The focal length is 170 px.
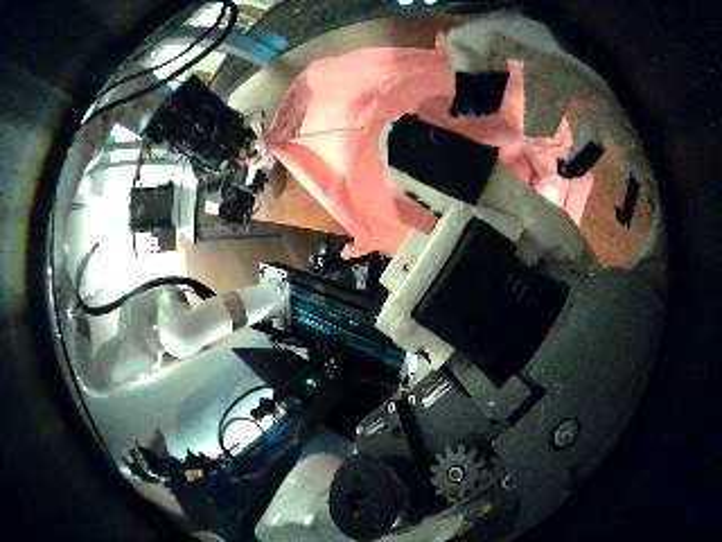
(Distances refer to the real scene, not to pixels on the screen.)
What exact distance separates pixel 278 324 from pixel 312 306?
0.154 m

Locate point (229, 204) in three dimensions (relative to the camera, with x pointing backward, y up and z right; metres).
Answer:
(-0.232, 0.103, -0.210)

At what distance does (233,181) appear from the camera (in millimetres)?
226

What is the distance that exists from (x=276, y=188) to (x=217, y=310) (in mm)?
298

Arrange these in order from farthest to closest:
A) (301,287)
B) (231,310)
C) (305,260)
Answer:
(305,260) > (301,287) > (231,310)

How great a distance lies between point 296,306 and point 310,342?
11.0 cm

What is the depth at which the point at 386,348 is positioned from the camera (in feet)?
1.099

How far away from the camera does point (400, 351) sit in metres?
0.321

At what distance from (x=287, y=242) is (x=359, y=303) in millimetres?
1267

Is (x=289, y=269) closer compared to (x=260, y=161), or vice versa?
(x=260, y=161)

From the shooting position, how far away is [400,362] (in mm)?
323

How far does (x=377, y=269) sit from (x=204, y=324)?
24.42 inches

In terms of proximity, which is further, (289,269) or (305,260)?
(305,260)

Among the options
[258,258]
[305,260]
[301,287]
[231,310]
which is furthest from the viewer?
[258,258]

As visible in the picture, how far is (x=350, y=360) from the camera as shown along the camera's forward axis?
38.3 centimetres

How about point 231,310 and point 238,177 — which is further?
point 231,310

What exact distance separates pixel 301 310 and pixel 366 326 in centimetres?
18.9

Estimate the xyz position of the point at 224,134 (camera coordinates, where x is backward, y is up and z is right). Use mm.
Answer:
(-152, 179, -176)

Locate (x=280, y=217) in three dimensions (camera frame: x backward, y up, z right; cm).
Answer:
(-34.5, 10.6, -16.1)

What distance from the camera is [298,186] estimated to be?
0.309 metres

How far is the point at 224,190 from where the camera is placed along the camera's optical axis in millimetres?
221

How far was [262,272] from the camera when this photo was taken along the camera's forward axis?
1.574 feet

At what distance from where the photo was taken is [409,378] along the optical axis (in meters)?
0.305
